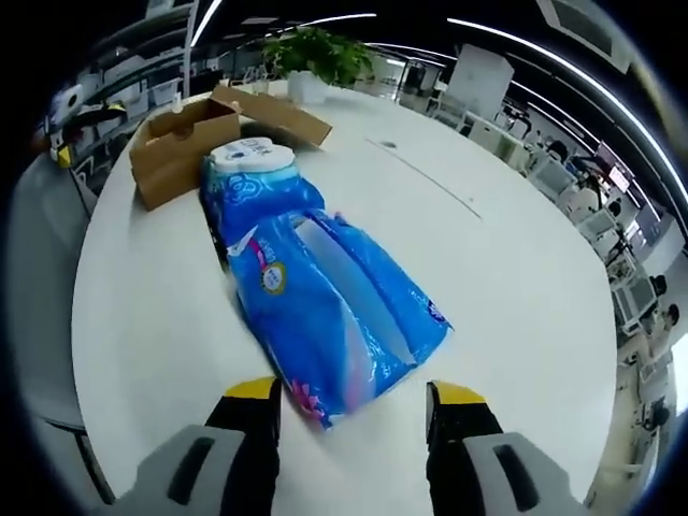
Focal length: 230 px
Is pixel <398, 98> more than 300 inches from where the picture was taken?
No.
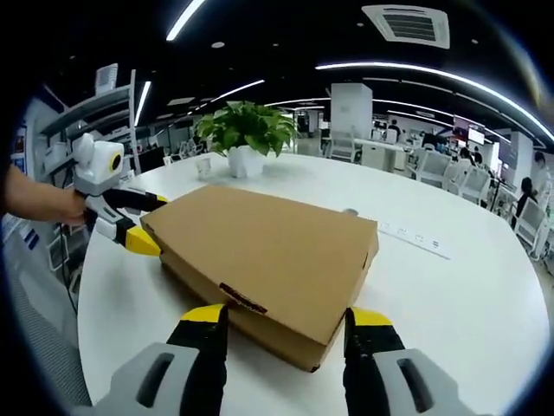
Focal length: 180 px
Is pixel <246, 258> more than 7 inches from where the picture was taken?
No.
